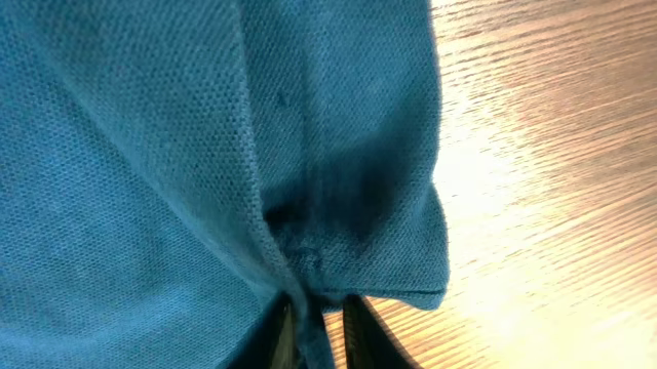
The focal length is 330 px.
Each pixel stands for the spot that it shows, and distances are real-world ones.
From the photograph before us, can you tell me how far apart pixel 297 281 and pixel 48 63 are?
7.5cm

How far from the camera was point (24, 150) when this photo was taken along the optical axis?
0.07 m

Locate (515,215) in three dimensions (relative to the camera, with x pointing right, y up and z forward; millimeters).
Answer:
(79, -13, 137)

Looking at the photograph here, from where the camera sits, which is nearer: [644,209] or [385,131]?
[385,131]

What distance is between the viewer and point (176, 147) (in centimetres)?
7.5

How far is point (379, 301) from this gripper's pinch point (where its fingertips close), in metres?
0.05

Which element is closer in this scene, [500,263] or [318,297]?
[318,297]

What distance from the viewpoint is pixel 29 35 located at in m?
0.06

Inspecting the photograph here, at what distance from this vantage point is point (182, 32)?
0.216 feet

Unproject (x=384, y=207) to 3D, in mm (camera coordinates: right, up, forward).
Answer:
(17, -7, 95)

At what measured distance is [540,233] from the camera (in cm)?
14.9

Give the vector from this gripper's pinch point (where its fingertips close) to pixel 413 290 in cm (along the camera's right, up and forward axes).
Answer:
(2.7, 0.2, 0.8)

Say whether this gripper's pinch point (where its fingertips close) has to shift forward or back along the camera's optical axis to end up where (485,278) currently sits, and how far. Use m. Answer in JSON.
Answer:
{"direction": "forward", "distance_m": 0.057}

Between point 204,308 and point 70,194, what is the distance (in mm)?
51

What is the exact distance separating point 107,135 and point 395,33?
0.07m

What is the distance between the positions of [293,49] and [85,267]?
0.257 feet

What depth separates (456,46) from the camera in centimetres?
9.4

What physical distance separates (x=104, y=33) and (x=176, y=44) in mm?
13

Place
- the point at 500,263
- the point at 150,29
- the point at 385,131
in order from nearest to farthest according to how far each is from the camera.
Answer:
the point at 150,29
the point at 385,131
the point at 500,263

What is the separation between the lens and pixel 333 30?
78mm

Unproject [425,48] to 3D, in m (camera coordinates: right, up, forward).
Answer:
(0.026, 0.035, 0.085)

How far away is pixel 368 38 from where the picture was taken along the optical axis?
3.17 inches

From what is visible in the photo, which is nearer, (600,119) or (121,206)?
(121,206)

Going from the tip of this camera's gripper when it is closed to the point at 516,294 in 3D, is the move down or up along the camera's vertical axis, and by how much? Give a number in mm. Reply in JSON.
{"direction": "down", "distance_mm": 21}

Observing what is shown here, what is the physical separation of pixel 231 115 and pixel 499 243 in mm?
125

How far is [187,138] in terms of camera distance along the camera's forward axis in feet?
0.24

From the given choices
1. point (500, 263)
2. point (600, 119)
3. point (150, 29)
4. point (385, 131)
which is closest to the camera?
point (150, 29)
